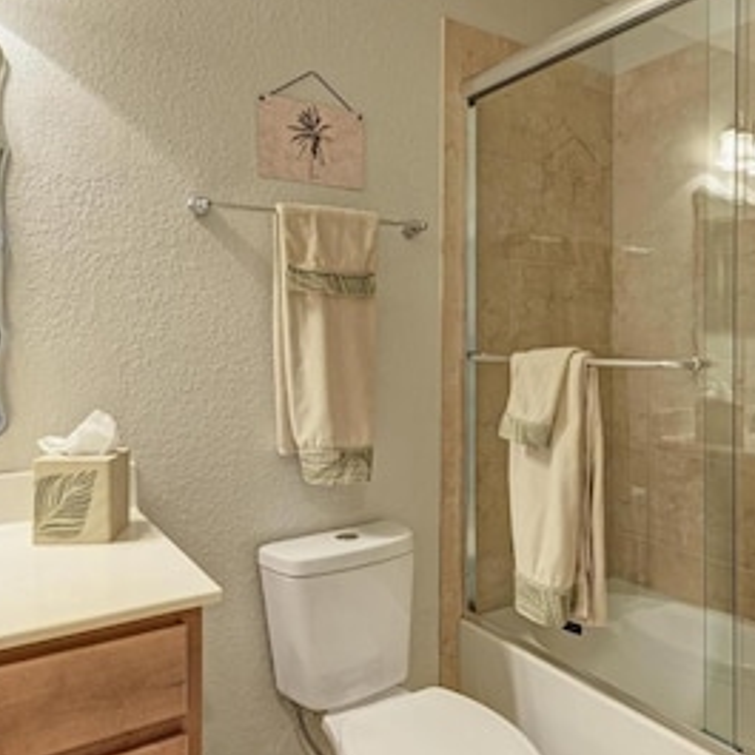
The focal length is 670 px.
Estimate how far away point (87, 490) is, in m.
1.18
